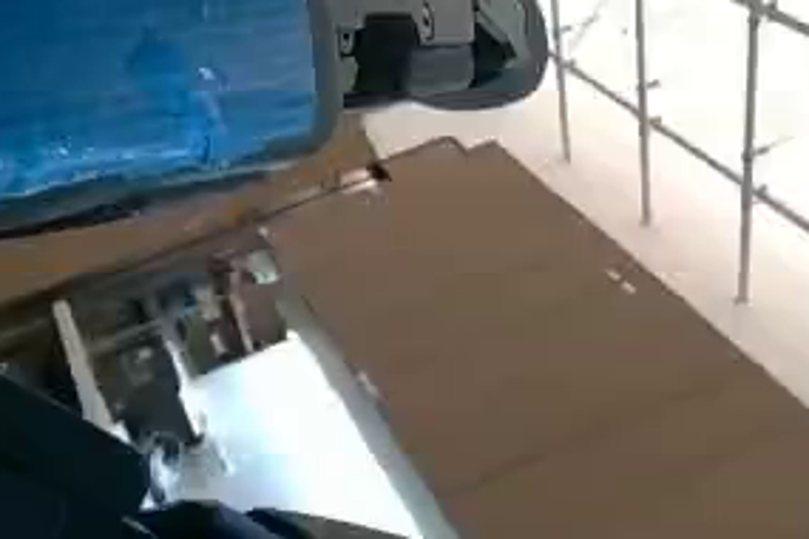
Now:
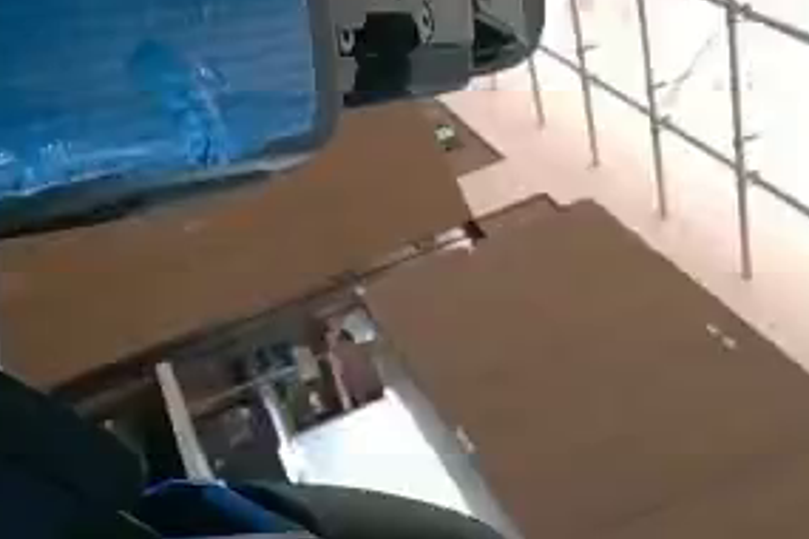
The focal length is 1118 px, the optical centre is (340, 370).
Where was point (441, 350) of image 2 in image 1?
[344, 292]
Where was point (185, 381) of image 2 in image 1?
[83, 320]
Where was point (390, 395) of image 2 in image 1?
[293, 338]
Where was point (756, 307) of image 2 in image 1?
[654, 254]
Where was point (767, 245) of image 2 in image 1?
[666, 191]
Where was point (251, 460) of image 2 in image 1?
[152, 403]
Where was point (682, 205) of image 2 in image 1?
[584, 149]
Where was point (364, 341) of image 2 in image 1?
[267, 283]
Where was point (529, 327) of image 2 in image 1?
[433, 270]
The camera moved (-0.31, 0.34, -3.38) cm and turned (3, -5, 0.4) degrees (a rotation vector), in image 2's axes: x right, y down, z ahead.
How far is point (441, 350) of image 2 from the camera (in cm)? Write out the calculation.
Match in image 1: (344, 292)
Lens distortion: small
With the camera's turn undone = (344, 292) rotated by (-3, 5, -0.4) degrees = (441, 350)
Shift in x = 441 − 441 = 0 px, too small to triangulate
Depth by eye ≈ 343.2 cm
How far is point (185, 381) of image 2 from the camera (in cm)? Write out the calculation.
Match in image 1: (83, 320)
Lens distortion: small
With the camera's turn undone = (83, 320) rotated by (-3, 5, -0.4) degrees = (184, 380)
Shift in x = 184 − 185 = -1 px, too small to triangulate
Depth by eye ≈ 379.9 cm
